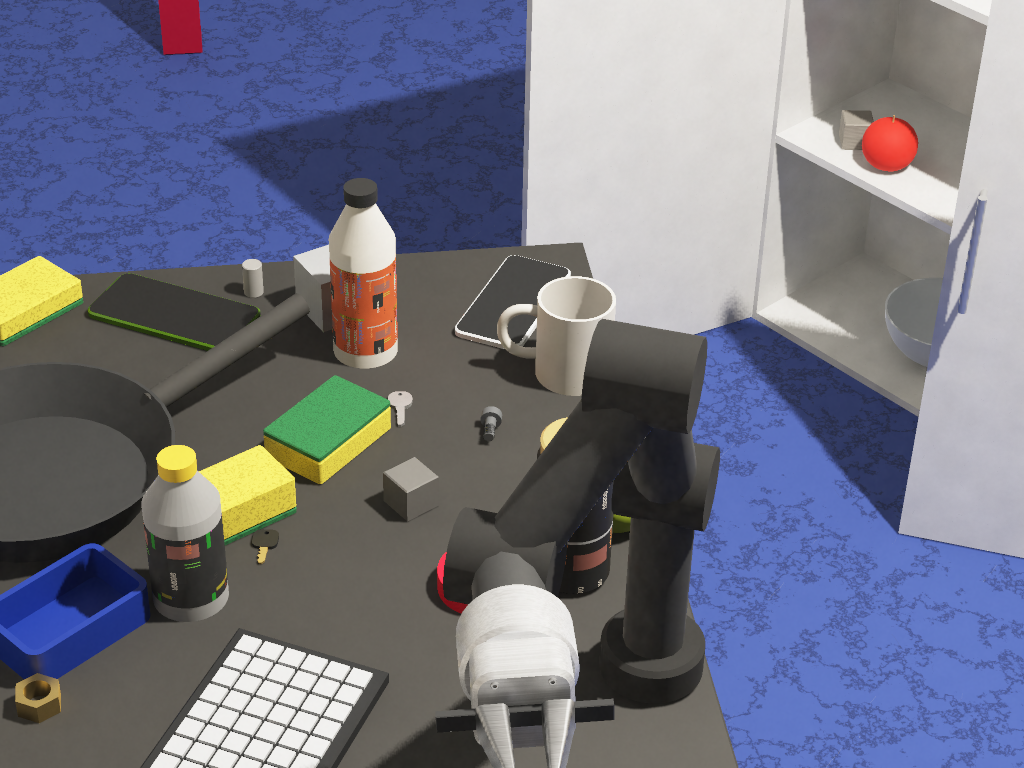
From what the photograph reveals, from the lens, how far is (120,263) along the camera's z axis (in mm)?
3194

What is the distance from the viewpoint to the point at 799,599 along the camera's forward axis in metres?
2.627

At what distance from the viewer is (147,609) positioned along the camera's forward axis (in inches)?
65.17

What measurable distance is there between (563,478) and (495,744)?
0.196 m

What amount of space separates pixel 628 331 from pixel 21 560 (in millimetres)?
657

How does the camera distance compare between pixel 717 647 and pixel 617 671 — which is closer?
pixel 617 671

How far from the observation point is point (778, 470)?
9.277ft

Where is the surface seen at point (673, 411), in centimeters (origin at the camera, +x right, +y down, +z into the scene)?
(10.0, 1.7, 127.8)

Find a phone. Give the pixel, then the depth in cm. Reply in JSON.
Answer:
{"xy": [171, 311], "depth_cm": 198.3}

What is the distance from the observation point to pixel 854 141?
113.00 inches

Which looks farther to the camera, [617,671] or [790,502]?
[790,502]

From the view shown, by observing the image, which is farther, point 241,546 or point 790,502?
point 790,502

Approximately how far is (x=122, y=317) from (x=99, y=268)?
1243 millimetres

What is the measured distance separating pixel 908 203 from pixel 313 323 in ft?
3.558

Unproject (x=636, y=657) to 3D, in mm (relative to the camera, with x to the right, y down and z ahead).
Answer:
(96, 210, 1589)

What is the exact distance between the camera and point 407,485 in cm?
174.6

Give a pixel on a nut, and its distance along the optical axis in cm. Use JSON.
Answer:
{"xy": [36, 689], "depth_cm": 158.9}

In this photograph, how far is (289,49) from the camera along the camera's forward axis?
374.2cm

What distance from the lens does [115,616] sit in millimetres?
1628
